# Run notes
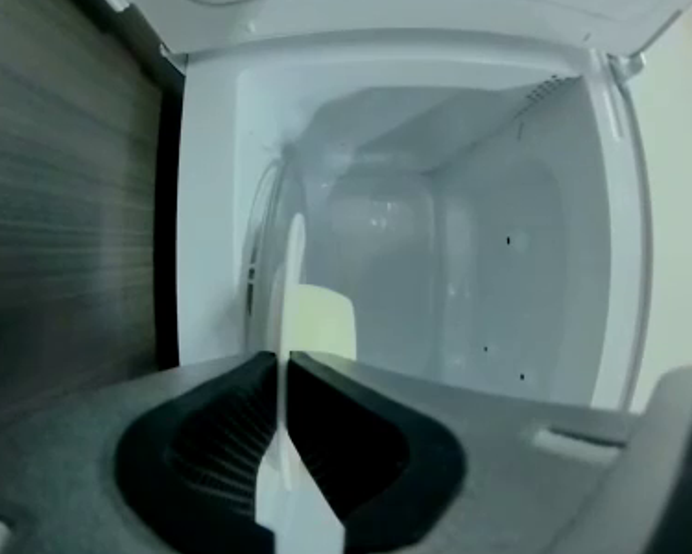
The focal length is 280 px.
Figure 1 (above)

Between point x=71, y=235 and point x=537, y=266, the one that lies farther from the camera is point x=537, y=266.
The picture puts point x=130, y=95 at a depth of 7.9 centimetres.
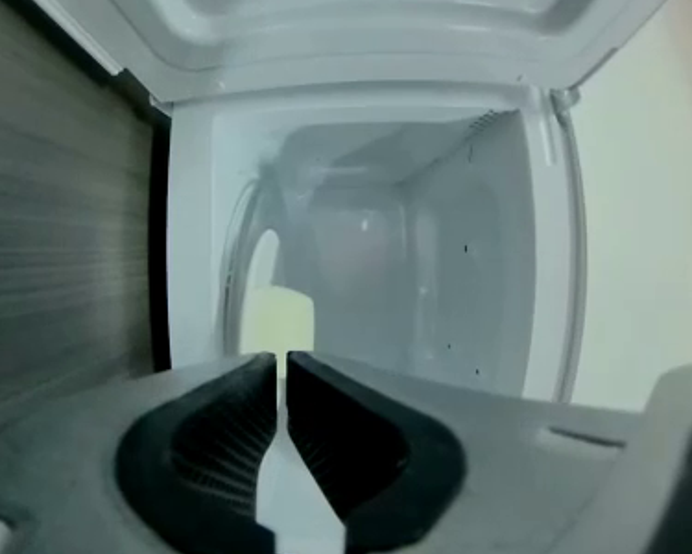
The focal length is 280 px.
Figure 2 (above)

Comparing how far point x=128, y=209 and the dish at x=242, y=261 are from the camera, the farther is the dish at x=242, y=261.
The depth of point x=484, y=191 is 20.0 centimetres.
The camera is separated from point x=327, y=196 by 39.8 centimetres.
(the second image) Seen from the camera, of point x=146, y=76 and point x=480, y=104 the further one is point x=480, y=104.
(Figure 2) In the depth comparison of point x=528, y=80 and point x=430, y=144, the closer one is point x=528, y=80.
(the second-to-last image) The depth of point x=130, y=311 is 9.8 centimetres.
